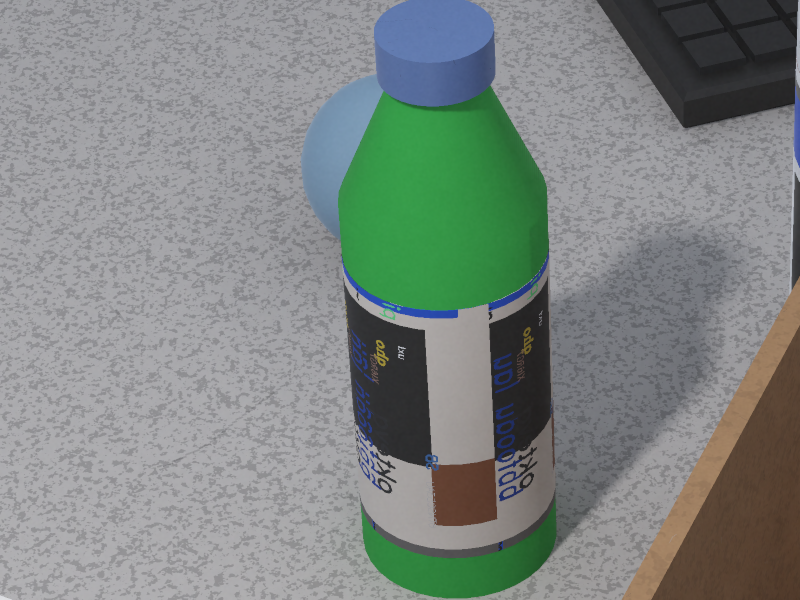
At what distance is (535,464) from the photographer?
89.7cm

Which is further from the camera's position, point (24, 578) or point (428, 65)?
point (24, 578)

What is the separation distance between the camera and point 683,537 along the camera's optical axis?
751 mm

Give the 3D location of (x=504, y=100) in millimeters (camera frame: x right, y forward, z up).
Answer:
(34, 1101, 66)

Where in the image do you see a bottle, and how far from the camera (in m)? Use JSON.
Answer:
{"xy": [448, 315], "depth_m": 0.853}

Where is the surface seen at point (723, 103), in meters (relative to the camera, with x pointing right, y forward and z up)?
(0.105, 1.079, 0.063)

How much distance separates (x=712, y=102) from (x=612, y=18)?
2.61 inches

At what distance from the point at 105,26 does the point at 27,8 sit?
3.1 cm

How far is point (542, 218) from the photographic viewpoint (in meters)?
0.86

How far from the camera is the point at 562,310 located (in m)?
1.01

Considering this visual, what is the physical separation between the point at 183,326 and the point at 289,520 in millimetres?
97

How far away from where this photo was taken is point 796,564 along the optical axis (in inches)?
33.90

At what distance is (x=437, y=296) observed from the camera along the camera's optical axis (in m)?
0.85

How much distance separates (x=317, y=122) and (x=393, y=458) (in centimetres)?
16.1

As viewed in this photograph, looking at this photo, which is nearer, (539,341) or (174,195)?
(539,341)

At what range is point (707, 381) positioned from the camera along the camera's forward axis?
0.98 metres

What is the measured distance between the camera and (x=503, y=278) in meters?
0.85

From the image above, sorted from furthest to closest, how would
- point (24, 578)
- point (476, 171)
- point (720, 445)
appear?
point (24, 578)
point (476, 171)
point (720, 445)
